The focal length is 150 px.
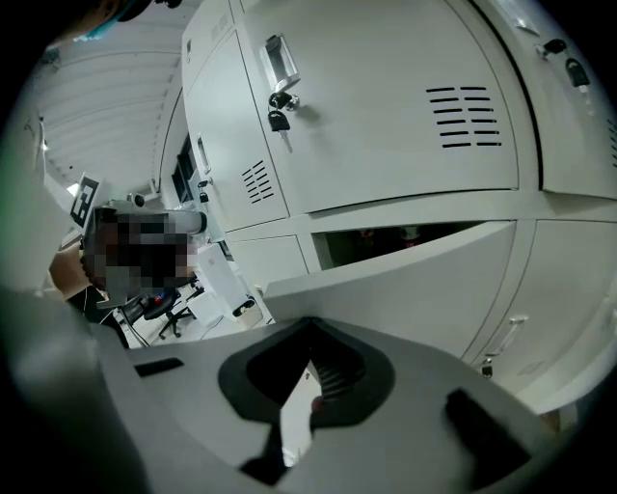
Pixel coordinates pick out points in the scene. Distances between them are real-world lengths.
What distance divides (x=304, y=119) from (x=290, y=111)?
0.078 ft

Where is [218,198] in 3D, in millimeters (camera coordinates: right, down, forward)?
(-234, -121, 327)

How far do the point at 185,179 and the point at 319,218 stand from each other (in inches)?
128.52

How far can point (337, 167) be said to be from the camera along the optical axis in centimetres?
15.1

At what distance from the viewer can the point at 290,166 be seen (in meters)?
0.180

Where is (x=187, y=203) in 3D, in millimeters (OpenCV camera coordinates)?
(-1221, -424, 1172)

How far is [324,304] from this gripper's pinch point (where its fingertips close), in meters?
0.021

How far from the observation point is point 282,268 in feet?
0.989

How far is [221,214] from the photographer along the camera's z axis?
0.351m

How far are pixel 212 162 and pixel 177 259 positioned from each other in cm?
26.1

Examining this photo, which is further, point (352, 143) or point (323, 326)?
point (352, 143)

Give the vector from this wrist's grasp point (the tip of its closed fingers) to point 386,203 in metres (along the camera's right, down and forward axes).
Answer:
(0.089, -0.099, 0.037)

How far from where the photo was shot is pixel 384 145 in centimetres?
11.7

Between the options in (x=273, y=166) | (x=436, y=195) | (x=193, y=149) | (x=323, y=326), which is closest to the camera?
(x=323, y=326)

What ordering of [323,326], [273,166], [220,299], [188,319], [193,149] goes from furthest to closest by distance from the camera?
1. [188,319]
2. [220,299]
3. [193,149]
4. [273,166]
5. [323,326]

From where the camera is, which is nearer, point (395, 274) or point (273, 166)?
point (395, 274)

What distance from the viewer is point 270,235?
0.903 feet

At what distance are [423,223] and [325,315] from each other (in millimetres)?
135

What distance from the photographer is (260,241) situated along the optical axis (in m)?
0.301

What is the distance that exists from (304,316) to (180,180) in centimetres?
385.1

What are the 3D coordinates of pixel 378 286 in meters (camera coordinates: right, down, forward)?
(0.048, 0.028, 0.095)

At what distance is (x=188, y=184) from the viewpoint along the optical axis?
2161mm

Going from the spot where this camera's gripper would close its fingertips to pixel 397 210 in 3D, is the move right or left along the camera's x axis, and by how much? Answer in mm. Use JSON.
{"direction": "right", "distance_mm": 100}

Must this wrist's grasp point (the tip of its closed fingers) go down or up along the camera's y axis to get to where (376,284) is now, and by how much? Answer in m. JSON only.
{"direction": "up", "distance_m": 0.026}

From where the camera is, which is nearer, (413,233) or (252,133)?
(252,133)

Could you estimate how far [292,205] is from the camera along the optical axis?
21.4cm

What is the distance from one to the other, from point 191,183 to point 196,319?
2.268m
